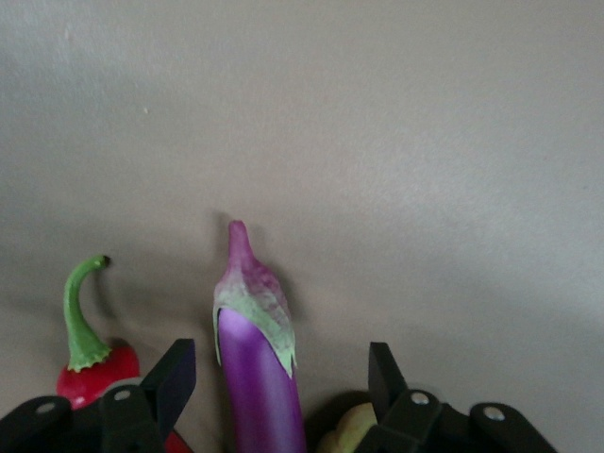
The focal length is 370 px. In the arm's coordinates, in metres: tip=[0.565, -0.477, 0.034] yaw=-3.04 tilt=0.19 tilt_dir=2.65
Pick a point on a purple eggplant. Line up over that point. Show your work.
Purple eggplant: pixel (257, 362)
Going straight down, the gripper lands at: (281, 367)
Offset right in the image ≈ -0.012 m
Offset up in the image ≈ 0.005 m
Image right, in the arm's axes = (cos(yaw), sin(yaw)) = (cos(-3.04), sin(-3.04)) = (-0.995, -0.101)
Image up, in the arm's axes = (-sin(yaw), cos(yaw)) = (0.101, -0.995)
Move = offset right · image right + offset up · image up = -0.012 · (-0.995, -0.101) + 0.005 · (0.101, -0.995) = (0.012, -0.004) m
New position = tip + move = (0.565, -0.477) + (0.012, -0.004) = (0.577, -0.481) m
Distance to move = √(0.012² + (-0.004)²) = 0.013 m
Lined up before moving (within 0.02 m)? 0.013 < 0.02, so yes
